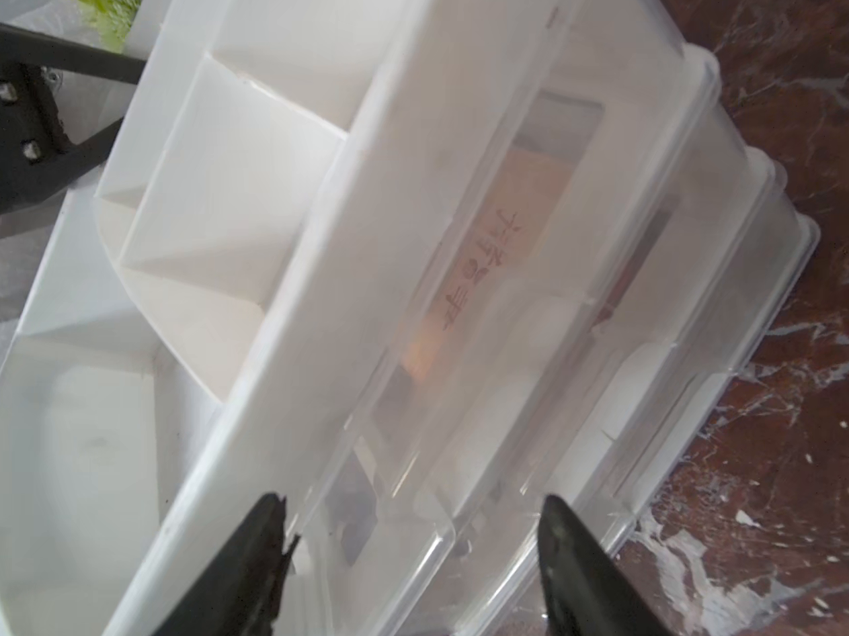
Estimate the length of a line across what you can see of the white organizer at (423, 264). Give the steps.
Physical span: about 29.0 cm
Edges: (101, 178), (706, 413)
Span in pixels = sqrt((706 - 101)^2 + (413 - 178)^2) = 649 px
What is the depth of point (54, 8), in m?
0.593
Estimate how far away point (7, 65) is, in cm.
17.0
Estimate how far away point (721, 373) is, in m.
0.218
